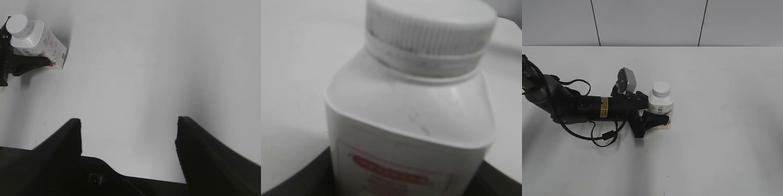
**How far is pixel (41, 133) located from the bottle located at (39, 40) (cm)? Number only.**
18.0

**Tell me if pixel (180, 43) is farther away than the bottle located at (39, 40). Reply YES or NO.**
YES

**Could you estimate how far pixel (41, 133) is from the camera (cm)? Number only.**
39.8

